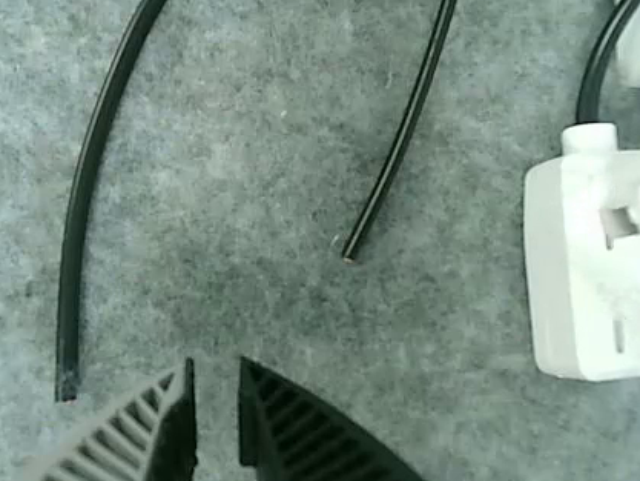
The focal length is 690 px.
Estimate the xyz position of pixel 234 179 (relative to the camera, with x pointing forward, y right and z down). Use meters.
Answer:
(0.153, -0.019, -0.014)

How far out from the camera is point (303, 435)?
10.8cm

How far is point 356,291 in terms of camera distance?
0.521 feet

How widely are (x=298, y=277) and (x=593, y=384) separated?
77 mm

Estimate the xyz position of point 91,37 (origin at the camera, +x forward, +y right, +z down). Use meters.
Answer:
(0.147, -0.049, -0.043)

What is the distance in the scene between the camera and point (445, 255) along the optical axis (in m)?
0.164

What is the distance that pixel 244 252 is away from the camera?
6.03 inches

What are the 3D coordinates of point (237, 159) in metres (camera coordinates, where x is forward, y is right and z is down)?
(0.154, -0.018, -0.018)

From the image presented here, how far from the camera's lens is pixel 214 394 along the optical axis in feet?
0.494

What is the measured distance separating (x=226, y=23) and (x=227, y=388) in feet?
0.264

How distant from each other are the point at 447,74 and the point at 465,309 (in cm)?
5.5

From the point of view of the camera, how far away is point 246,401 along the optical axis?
0.391 feet

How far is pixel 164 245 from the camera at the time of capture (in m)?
0.149

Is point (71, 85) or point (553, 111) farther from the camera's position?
point (553, 111)

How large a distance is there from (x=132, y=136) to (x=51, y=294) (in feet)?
0.125

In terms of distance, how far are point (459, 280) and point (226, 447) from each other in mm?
66

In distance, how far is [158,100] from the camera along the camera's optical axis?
0.492 feet

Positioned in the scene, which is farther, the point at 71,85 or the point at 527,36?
the point at 527,36

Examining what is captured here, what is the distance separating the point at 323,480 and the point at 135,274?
0.069 metres

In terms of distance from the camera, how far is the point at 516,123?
0.555 feet
